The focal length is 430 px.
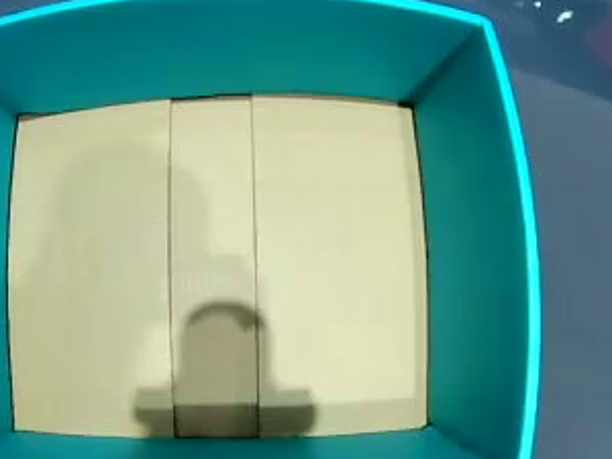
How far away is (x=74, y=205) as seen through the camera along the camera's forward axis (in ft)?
1.039

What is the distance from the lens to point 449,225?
322 mm

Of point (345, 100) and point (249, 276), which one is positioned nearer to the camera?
point (249, 276)

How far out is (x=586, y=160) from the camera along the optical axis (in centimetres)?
42.3

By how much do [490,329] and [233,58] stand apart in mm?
257

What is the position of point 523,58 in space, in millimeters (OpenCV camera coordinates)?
(254, -211, 433)

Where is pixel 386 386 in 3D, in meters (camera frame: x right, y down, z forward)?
(0.068, 0.125, 0.331)

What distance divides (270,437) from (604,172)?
0.473 meters

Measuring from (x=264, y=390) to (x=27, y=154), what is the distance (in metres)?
0.287

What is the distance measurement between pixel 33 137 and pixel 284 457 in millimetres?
334

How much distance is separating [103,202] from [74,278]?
0.213 feet

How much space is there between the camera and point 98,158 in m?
0.327

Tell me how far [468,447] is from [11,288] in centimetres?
38.0

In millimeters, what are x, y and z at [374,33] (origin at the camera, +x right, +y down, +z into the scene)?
(50, -138, 279)

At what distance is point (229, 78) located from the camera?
0.328 metres

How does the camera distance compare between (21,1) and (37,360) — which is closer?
(37,360)

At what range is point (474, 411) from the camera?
26.3 cm

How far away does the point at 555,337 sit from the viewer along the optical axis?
0.374 metres

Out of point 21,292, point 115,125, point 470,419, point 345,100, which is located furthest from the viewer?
point 345,100

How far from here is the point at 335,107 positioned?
0.368 metres

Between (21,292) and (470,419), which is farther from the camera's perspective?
(21,292)

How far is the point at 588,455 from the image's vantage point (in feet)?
1.184

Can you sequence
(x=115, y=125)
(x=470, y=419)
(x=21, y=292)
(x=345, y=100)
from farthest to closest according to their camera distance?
1. (x=345, y=100)
2. (x=115, y=125)
3. (x=21, y=292)
4. (x=470, y=419)
